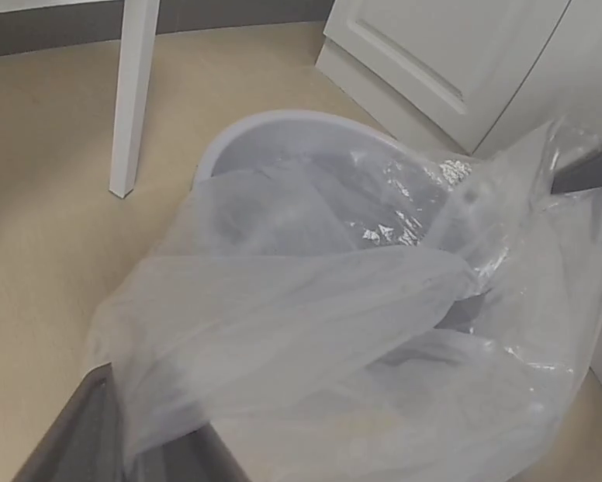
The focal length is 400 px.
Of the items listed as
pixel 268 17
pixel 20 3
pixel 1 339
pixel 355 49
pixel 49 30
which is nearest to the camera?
pixel 1 339

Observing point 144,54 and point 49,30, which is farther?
point 49,30

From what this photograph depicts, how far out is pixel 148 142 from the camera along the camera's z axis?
56.9 centimetres

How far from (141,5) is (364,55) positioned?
58.2cm

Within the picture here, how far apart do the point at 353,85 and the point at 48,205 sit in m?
0.669

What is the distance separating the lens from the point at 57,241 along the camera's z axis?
16.29 inches

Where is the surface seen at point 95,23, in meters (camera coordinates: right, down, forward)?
(-0.378, -0.429, 0.638)

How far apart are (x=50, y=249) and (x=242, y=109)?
0.435 metres

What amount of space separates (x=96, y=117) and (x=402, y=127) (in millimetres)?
581

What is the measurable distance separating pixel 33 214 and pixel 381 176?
15.58 inches

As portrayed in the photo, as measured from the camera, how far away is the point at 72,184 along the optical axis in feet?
1.527

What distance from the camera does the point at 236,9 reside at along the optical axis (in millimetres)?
863

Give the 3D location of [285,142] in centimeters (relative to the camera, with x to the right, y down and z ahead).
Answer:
(-1.0, -8.1, 33.5)

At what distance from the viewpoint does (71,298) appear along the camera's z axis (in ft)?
1.274

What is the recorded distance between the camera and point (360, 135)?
33.1cm

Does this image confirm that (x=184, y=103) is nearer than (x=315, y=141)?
No

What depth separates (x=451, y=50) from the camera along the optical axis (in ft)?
2.180

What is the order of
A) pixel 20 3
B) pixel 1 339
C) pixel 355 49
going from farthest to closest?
pixel 355 49, pixel 20 3, pixel 1 339

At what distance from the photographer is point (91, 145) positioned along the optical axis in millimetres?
517

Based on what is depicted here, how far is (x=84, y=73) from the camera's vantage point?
0.603 m

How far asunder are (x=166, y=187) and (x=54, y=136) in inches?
7.51

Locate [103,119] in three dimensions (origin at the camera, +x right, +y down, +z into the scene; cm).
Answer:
(-30.1, -19.0, 55.6)

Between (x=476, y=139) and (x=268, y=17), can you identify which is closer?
(x=476, y=139)
